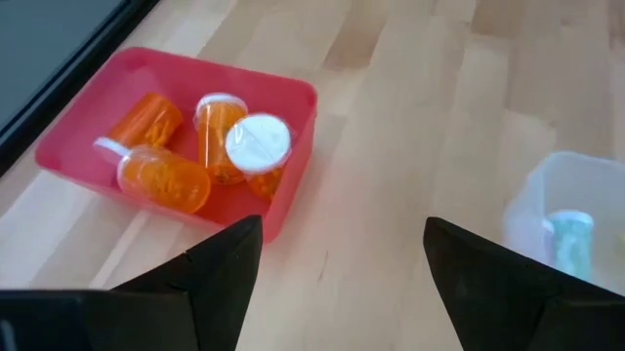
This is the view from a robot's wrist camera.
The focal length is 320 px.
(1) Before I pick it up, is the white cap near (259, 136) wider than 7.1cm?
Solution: no
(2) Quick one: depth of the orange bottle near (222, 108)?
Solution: around 26.2cm
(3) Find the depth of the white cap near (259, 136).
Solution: around 22.1cm
